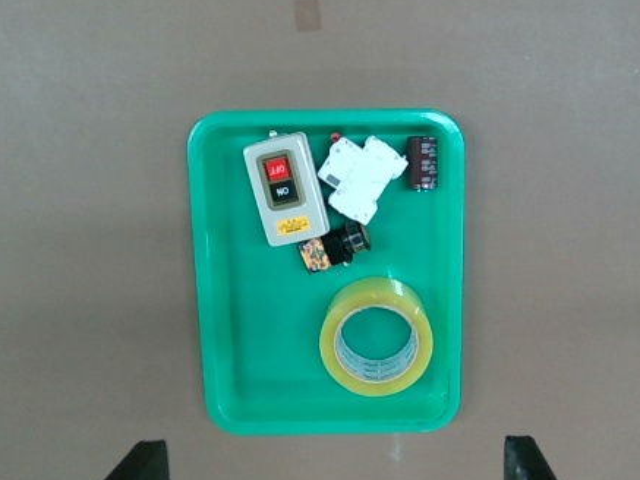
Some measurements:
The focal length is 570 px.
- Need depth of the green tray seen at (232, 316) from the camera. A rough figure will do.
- It's 0.61 m away.
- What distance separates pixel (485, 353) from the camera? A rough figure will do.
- Close to 0.60 m.
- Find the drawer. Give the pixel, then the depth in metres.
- I can't spot any drawer.
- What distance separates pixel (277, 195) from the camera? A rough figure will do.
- I'd estimate 0.53 m.
